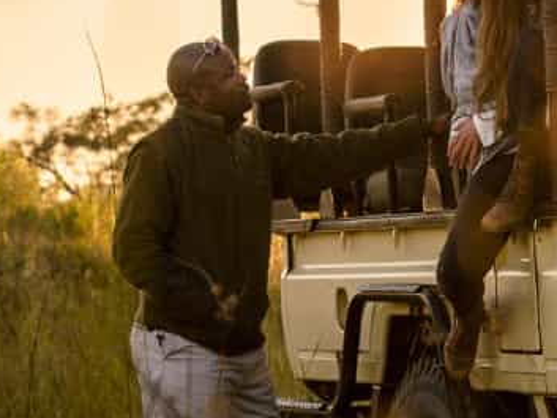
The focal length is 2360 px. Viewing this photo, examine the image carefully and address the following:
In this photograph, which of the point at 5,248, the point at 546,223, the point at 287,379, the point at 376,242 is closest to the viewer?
the point at 546,223

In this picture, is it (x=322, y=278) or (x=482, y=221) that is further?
(x=322, y=278)

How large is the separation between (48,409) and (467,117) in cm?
475

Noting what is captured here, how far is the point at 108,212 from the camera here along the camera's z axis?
18540mm

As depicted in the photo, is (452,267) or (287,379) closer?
(452,267)

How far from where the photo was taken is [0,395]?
12212 mm

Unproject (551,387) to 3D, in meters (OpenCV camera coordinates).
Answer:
(0.86, 0.56, 7.39)

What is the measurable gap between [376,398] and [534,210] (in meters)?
1.64

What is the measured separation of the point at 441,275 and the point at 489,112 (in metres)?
0.54

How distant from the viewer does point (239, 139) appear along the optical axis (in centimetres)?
804

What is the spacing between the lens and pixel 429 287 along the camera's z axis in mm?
7985

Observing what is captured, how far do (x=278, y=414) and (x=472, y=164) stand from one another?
1076 mm

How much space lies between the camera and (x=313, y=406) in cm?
911

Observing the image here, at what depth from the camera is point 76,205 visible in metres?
18.6

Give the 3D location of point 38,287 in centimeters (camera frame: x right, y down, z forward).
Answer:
(-159, 52, 1582)

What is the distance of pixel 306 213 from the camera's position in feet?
31.3

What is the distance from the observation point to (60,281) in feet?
54.4

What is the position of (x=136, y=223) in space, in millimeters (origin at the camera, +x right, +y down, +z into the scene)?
(-462, 46, 7751)

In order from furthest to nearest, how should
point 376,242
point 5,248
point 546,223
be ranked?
point 5,248 → point 376,242 → point 546,223

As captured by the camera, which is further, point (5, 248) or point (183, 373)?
point (5, 248)

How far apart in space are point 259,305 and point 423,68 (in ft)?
5.81

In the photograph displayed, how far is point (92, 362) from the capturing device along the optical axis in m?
12.4

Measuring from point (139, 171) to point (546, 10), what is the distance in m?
1.46
